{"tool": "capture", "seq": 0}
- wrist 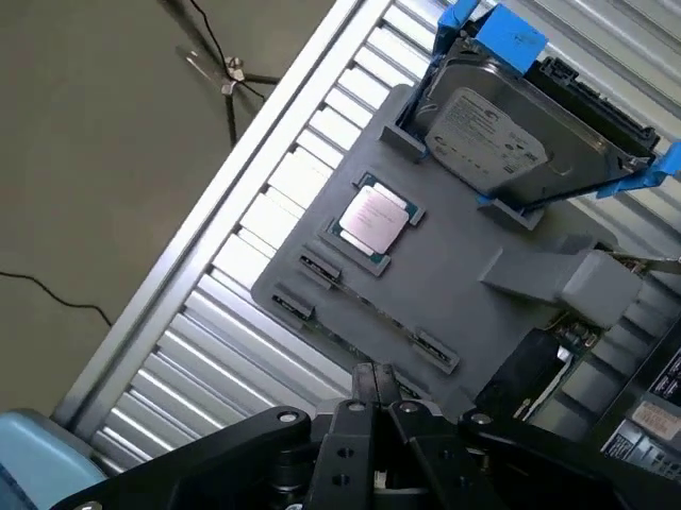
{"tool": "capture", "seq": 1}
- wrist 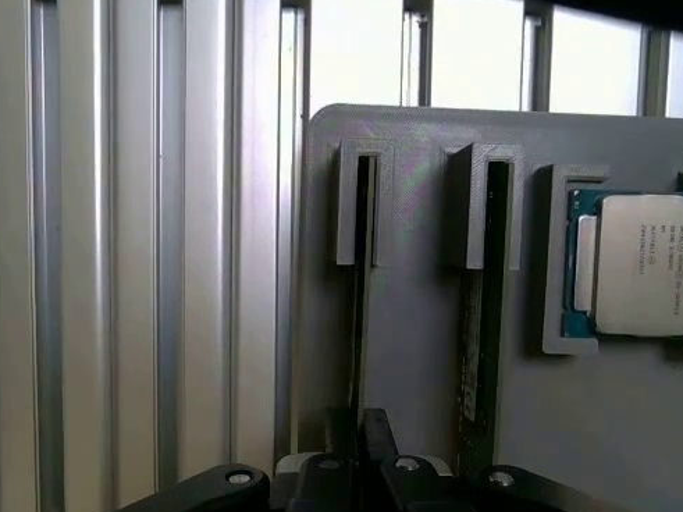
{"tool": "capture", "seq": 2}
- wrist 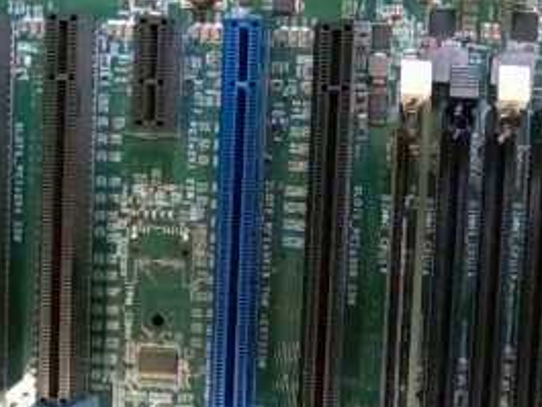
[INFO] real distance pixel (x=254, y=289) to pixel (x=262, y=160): 0.03 m.
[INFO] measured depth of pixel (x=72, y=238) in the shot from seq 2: 0.19 m.
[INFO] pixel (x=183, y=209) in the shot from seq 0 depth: 1.23 m.
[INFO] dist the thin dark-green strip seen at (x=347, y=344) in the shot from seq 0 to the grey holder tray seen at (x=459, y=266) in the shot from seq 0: 0.11 m.
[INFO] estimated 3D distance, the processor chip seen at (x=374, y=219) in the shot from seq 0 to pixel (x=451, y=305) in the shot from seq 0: 0.09 m.
